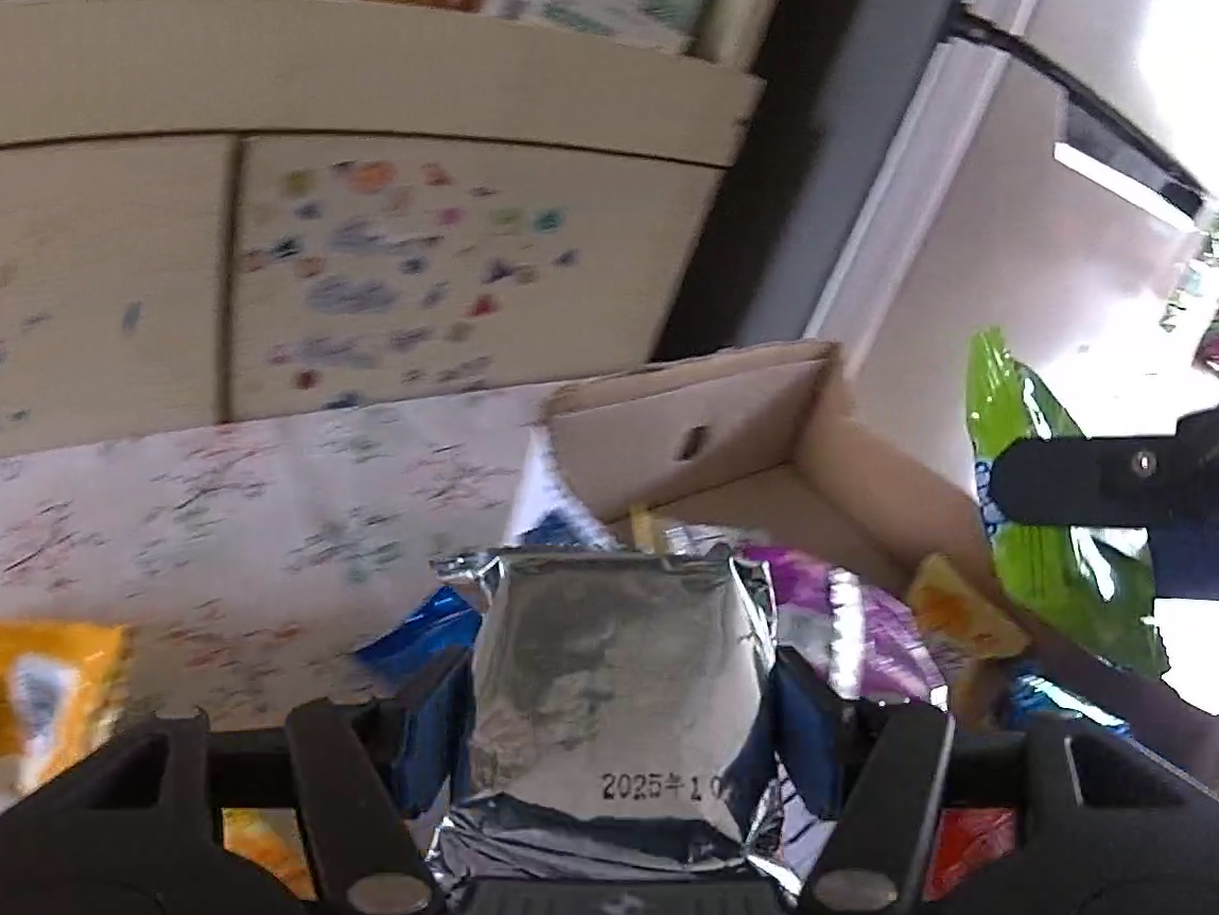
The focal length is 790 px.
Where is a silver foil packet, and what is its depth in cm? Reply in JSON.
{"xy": [622, 713], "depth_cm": 12.3}
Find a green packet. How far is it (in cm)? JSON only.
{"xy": [1069, 579], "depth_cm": 15.1}
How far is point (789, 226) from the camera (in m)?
0.50
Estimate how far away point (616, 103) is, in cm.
36.2
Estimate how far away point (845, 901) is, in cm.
5.9
